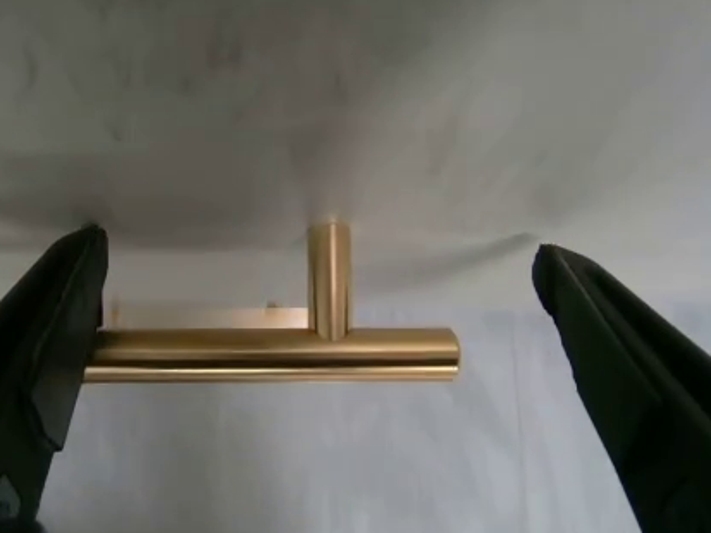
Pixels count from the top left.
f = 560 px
<question>Find the depth of point 524,423.
1: 13 centimetres 2: 101 centimetres 3: 26 centimetres 4: 51 centimetres</question>
<answer>4</answer>
<question>What's the depth to point 482,518?
1: 19 centimetres 2: 31 centimetres 3: 49 centimetres</question>
<answer>3</answer>
<question>Compare the depth of point 76,496 and point 506,413; which is closer to the camera?
1: point 76,496 2: point 506,413</question>
<answer>1</answer>
<question>how far away is point 274,463 from the camera in this shot
1: 47 centimetres 2: 224 centimetres 3: 102 centimetres 4: 22 centimetres</question>
<answer>1</answer>
